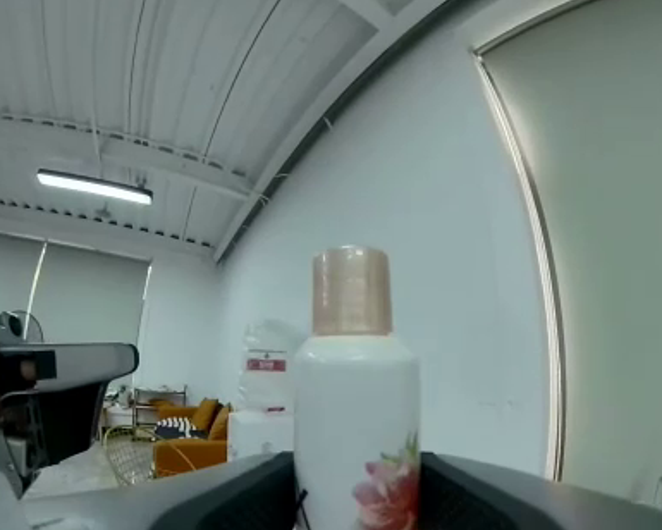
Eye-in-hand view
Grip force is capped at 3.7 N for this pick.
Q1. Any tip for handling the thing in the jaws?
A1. Keep it upright and grip the body gently so it isn't dented.

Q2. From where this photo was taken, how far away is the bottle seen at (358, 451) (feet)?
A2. about 0.2 feet

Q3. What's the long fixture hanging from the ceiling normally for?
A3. Lighting the room

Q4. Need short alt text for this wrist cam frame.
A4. Gripper holding a floral-print bottle indoors

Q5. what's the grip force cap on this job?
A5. 3.7 N

